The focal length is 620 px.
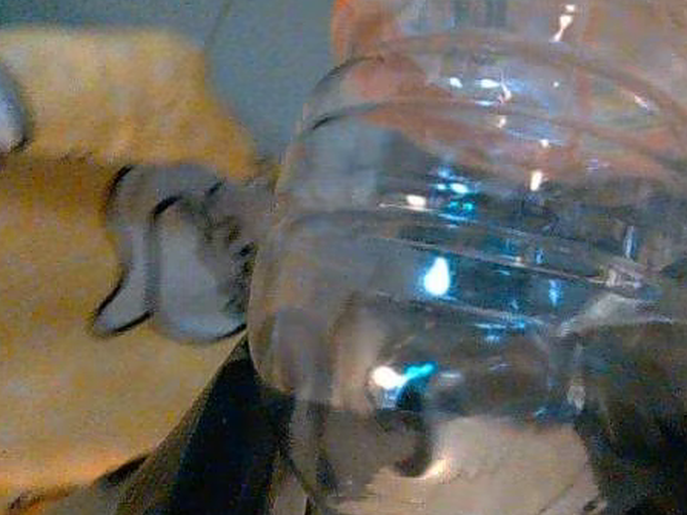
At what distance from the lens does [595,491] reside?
65mm

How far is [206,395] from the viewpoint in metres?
0.074

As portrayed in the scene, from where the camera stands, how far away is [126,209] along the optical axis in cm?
42.4

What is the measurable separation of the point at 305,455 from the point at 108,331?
358 mm

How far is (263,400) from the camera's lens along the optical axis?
0.239 ft

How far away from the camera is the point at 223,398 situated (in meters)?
0.073

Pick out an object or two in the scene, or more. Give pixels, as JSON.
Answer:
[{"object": "bottle", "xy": [511, 226]}]

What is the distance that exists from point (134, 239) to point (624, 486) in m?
0.396

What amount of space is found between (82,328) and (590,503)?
0.364m

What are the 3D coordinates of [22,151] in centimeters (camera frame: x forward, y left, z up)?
(32.7, 15.8, 5.2)

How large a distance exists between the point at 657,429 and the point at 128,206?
1.325 feet

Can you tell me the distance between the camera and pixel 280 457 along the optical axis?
0.226 feet

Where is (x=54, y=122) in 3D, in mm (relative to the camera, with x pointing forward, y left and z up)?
(324, 141, 66)

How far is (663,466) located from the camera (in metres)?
0.066

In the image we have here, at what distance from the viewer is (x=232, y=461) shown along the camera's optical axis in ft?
0.217
